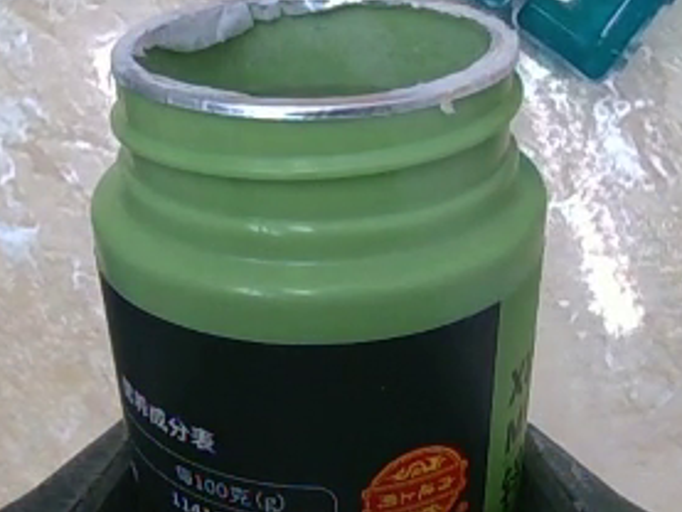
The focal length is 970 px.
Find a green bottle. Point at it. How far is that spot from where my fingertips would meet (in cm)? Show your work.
Where the fingertips would meet: pixel (333, 437), depth ≈ 14.9 cm
Green bottle: pixel (318, 208), depth ≈ 8.7 cm
Ahead = object depth − fingertip depth = 8.7 − 14.9 = -6.2 cm
Right of the fingertips ≈ -0.1 cm
Down from the fingertips ≈ -2.8 cm
Total distance = √(ahead² + right² + down²) = √((-6.2)² + (-0.1)² + (-2.8)²) = 6.8 cm
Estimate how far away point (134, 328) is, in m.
0.099
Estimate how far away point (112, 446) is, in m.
0.125
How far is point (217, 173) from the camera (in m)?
0.086
